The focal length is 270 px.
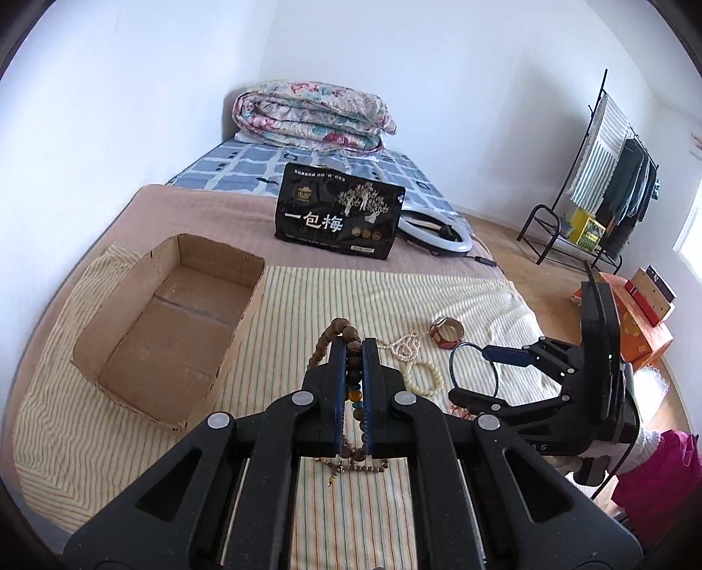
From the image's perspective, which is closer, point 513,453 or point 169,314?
point 513,453

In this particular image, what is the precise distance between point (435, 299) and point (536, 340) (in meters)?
0.258

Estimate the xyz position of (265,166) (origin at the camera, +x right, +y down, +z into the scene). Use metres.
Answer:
(-0.300, -0.382, 0.848)

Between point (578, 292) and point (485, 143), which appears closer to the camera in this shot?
point (578, 292)

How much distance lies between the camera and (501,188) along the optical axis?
1.841 metres

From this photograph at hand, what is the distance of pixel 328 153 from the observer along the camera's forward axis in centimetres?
114.9

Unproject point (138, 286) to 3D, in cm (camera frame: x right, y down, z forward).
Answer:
(-29.1, 1.3, 28.4)

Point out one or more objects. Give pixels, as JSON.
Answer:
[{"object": "long brown bead necklace", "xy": [322, 343]}, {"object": "bangle", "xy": [452, 364]}]

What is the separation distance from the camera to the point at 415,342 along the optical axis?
1.294ft

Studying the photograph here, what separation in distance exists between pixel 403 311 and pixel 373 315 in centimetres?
5.8

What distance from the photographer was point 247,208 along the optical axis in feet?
1.889

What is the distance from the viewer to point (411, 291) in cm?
49.0

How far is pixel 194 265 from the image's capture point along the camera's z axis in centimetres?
38.2

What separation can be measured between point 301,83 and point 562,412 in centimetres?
131.2

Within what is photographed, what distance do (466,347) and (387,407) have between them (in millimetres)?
391

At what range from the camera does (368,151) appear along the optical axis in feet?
3.868

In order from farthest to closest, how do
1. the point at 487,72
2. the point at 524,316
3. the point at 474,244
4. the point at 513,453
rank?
the point at 487,72 > the point at 474,244 > the point at 524,316 > the point at 513,453

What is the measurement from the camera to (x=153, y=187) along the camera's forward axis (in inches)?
20.50
